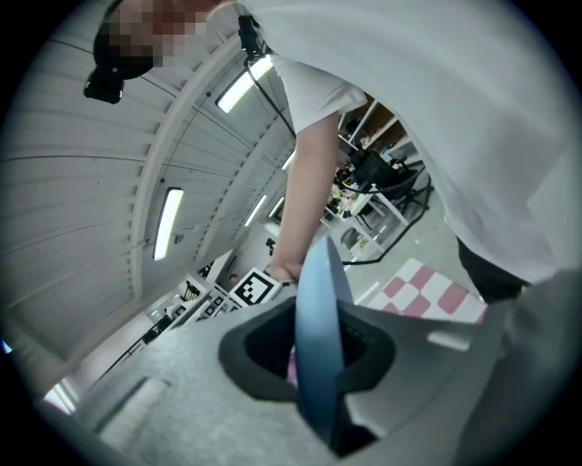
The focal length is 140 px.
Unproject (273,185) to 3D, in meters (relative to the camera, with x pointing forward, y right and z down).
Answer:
(4.649, -0.867, -1.648)

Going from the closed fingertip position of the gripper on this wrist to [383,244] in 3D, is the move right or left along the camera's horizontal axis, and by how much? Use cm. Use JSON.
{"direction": "right", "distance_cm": 141.6}

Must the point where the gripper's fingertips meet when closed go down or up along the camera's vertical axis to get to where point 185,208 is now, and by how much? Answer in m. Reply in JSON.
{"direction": "up", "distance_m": 0.471}

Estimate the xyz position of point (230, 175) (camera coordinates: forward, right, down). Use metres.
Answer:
(2.682, -1.463, -1.234)

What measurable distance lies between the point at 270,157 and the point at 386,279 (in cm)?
380.0

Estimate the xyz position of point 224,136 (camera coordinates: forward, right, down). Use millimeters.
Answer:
(1767, -1172, -1526)

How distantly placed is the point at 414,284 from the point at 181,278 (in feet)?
14.090

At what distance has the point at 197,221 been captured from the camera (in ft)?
8.724

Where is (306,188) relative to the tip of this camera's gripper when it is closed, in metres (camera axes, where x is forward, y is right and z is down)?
(0.142, 0.009, -0.135)

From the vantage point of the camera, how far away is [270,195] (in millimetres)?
4752

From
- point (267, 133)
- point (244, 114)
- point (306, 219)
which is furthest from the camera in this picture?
point (267, 133)

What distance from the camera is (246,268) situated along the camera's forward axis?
5.046m

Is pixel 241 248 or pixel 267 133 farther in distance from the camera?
pixel 241 248

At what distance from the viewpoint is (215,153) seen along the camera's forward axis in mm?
1891

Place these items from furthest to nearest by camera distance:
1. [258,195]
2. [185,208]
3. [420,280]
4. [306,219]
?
[258,195] > [185,208] > [420,280] > [306,219]

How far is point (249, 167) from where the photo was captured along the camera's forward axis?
2.961 meters

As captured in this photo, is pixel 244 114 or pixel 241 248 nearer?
pixel 244 114

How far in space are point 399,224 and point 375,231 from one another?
22.45 inches

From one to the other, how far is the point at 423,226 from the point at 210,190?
145.41 inches

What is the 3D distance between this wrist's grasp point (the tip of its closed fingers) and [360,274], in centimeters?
232.4

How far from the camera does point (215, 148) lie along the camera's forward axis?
5.917 ft

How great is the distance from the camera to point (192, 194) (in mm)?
2029

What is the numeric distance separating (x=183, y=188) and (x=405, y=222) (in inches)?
135.93

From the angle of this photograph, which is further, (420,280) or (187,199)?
(187,199)

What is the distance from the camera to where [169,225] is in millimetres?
1453

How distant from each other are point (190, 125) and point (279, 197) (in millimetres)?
3987

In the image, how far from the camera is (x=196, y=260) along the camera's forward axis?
352.1 cm
